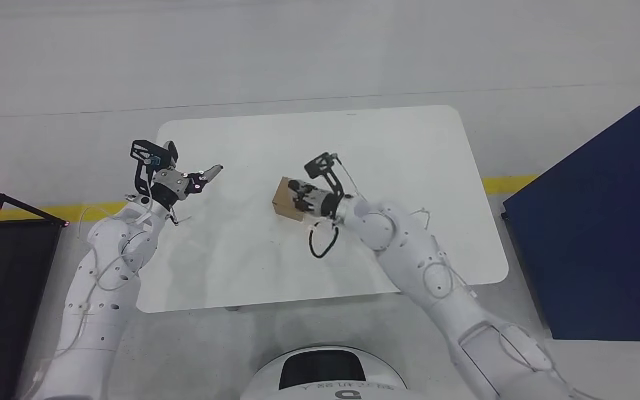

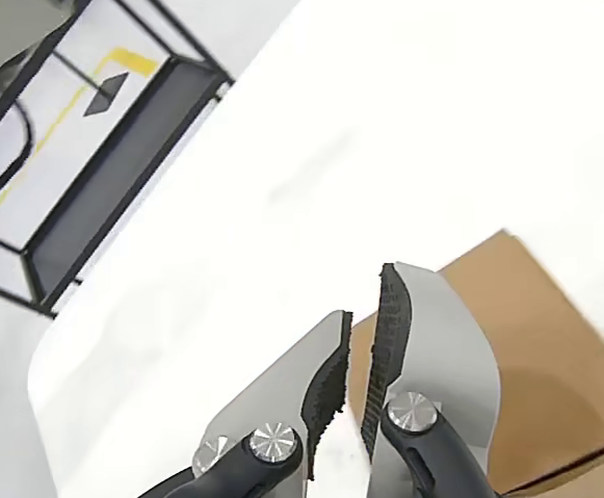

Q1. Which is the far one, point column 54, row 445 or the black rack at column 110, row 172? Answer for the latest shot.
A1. black rack at column 110, row 172

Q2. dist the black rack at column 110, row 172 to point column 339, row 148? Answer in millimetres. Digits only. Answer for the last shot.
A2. 1184

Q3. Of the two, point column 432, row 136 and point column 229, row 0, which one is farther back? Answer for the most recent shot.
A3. point column 229, row 0

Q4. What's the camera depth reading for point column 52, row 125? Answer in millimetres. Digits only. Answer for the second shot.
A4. 2864

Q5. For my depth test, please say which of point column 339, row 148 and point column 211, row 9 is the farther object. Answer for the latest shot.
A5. point column 211, row 9

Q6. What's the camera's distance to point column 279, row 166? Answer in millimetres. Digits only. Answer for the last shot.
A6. 418

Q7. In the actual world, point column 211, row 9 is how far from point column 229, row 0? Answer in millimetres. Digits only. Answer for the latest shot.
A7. 115

